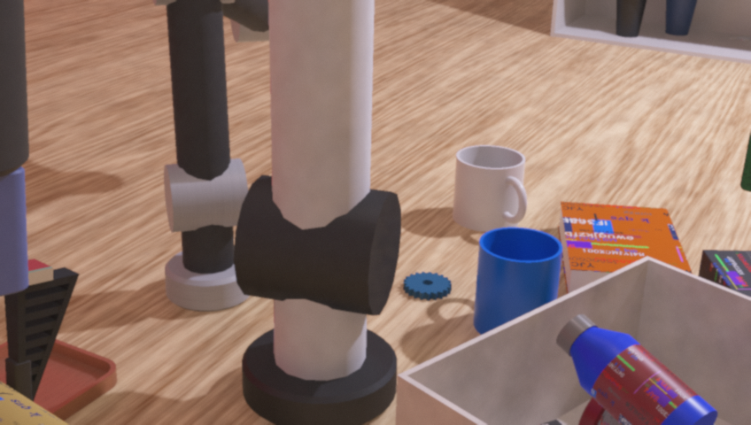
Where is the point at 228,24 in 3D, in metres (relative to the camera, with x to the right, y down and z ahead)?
(-0.317, -0.405, 2.179)

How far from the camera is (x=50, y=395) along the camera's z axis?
87.0 centimetres

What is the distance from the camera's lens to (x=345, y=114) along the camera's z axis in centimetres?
75.7

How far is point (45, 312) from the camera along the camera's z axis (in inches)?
15.82

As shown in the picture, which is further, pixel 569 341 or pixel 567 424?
pixel 567 424

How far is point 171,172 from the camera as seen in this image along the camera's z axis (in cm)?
97.9

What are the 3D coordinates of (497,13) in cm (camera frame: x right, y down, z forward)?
(28.3, -46.2, 235.3)

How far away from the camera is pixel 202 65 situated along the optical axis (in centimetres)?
94.9

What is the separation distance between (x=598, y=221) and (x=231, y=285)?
43.6 cm

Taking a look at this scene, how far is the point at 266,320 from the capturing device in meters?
1.006

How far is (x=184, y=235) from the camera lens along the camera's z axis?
101.1cm

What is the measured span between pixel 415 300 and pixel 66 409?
1.221 ft

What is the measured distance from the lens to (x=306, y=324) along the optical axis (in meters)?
0.824

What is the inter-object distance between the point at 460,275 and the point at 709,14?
4.455 ft

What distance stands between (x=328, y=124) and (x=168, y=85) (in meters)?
1.052

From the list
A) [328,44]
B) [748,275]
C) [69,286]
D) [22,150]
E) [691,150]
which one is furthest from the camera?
[691,150]

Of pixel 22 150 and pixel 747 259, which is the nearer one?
pixel 22 150
